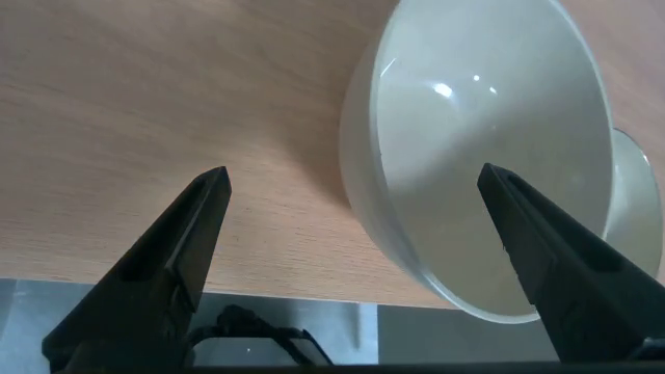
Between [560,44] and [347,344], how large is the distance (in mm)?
1071

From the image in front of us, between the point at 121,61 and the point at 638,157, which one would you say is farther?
the point at 638,157

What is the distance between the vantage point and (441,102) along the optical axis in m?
0.19

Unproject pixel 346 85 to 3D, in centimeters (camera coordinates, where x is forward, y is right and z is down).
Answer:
(18.1, 0.8, -5.6)

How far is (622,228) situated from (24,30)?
0.43 m

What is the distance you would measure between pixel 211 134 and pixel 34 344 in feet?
2.96

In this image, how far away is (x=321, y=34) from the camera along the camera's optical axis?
0.580 ft

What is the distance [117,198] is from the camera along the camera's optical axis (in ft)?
0.42

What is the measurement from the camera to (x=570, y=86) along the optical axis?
6.79 inches

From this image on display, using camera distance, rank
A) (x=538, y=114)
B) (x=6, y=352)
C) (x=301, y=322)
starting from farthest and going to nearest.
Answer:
(x=301, y=322) > (x=6, y=352) > (x=538, y=114)

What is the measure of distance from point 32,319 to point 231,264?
87.3 centimetres

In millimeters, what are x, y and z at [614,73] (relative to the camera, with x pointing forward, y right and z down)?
(346, 295, -121)

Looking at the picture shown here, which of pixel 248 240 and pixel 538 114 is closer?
pixel 248 240

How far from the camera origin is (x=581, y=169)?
0.18 m

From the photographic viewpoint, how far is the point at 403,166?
18.9 cm

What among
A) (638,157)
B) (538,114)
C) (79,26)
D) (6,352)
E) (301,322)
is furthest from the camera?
(301,322)

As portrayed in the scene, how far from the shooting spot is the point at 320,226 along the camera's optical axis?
16.7 centimetres

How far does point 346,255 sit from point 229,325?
2.064 feet

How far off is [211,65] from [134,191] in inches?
2.48

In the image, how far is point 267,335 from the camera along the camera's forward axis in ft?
2.38

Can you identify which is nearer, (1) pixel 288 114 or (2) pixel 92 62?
(2) pixel 92 62

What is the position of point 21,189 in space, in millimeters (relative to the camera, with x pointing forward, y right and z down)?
(114, -106, 0)

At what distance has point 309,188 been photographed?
16.6cm
